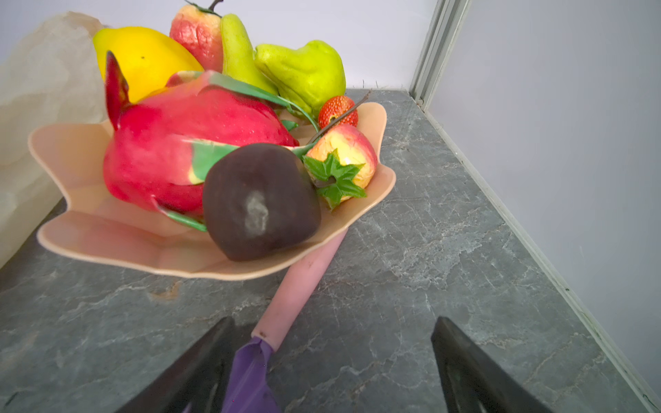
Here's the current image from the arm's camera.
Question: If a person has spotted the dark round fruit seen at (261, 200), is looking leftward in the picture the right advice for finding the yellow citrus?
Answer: yes

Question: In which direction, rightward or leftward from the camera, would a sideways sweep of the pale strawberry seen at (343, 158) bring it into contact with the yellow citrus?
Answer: leftward

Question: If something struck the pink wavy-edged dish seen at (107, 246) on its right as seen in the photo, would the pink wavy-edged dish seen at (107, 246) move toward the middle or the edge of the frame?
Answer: the edge

